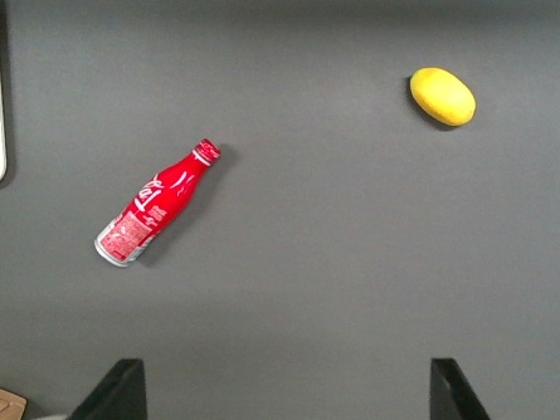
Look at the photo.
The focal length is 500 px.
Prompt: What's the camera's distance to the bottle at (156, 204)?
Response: Its depth is about 561 millimeters.

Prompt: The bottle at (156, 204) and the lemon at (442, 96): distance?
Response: Just about 334 millimeters.

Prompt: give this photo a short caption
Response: cola bottle and lemon on a grey surface

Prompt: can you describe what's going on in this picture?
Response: a plain grey surface is seen from above with a red coca-cola bottle lying on its side towards the left and a yellow lemon near the upper right. two black gripper fingers poke in from the bottom, and bits of a white thing and a brown thing are cut off at the left side.

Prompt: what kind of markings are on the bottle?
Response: it has white script lettering and smaller printed text on a red background.

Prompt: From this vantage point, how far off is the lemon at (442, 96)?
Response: Estimated at 526 millimeters.

